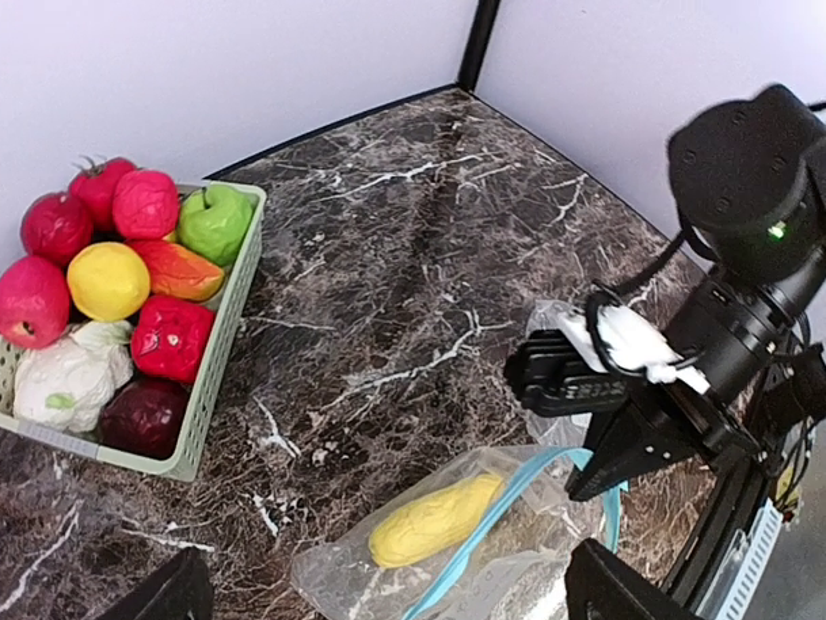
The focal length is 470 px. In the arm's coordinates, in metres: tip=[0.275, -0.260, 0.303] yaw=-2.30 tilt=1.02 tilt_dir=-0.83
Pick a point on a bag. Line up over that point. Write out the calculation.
Bag: at (490, 590)
Where the gripper would land: (332, 596)
Error right in the picture ≈ 0.133 m
Error up in the picture ≈ 0.002 m
Picture right, in the arm's axes = (cos(yaw), sin(yaw)) = (cos(-2.30), sin(-2.30)) = (-0.666, -0.746)
Picture up, in the arm's axes = (-sin(yaw), cos(yaw)) = (0.746, -0.666)
Move = error right × picture right + error up × picture up = 0.133 × (-0.666, -0.746) + 0.002 × (0.746, -0.666) = (-0.087, -0.101) m
Target = tip + move = (0.275, -0.260) + (-0.087, -0.101) = (0.188, -0.361) m
Distance to move = √((-0.087)² + (-0.101)²) = 0.133 m
Lined up before the move (within 0.02 m)? 0.133 ≥ 0.02, so no
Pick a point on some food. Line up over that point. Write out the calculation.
Food: at (29, 304)
Where the gripper would land: (332, 596)
Error right in the picture ≈ -0.257 m
Error up in the picture ≈ 0.173 m
Picture right, in the arm's axes = (cos(yaw), sin(yaw)) = (cos(-2.30), sin(-2.30)) = (-0.666, -0.746)
Picture up, in the arm's axes = (-sin(yaw), cos(yaw)) = (0.746, -0.666)
Move = error right × picture right + error up × picture up = -0.257 × (-0.666, -0.746) + 0.173 × (0.746, -0.666) = (0.300, 0.077) m
Target = tip + move = (0.275, -0.260) + (0.300, 0.077) = (0.575, -0.183) m
Distance to move = √(0.300² + 0.077²) = 0.310 m
Lined up before the move (within 0.02 m)? 0.310 ≥ 0.02, so no
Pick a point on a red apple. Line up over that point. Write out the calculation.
Red apple: at (59, 224)
Where the gripper would land: (332, 596)
Error right in the picture ≈ -0.257 m
Error up in the picture ≈ 0.249 m
Picture right, in the arm's axes = (cos(yaw), sin(yaw)) = (cos(-2.30), sin(-2.30)) = (-0.666, -0.746)
Picture up, in the arm's axes = (-sin(yaw), cos(yaw)) = (0.746, -0.666)
Move = error right × picture right + error up × picture up = -0.257 × (-0.666, -0.746) + 0.249 × (0.746, -0.666) = (0.357, 0.026) m
Target = tip + move = (0.275, -0.260) + (0.357, 0.026) = (0.632, -0.234) m
Distance to move = √(0.357² + 0.026²) = 0.358 m
Lined up before the move (within 0.02 m)? 0.358 ≥ 0.02, so no
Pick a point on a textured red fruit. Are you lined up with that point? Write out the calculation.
Textured red fruit: at (145, 206)
Where the gripper would land: (332, 596)
Error right in the picture ≈ -0.183 m
Error up in the picture ≈ 0.280 m
Picture right, in the arm's axes = (cos(yaw), sin(yaw)) = (cos(-2.30), sin(-2.30)) = (-0.666, -0.746)
Picture up, in the arm's axes = (-sin(yaw), cos(yaw)) = (0.746, -0.666)
Move = error right × picture right + error up × picture up = -0.183 × (-0.666, -0.746) + 0.280 × (0.746, -0.666) = (0.331, -0.050) m
Target = tip + move = (0.275, -0.260) + (0.331, -0.050) = (0.606, -0.310) m
Distance to move = √(0.331² + (-0.050)²) = 0.335 m
Lined up (within 0.02 m)? 0.335 ≥ 0.02, so no
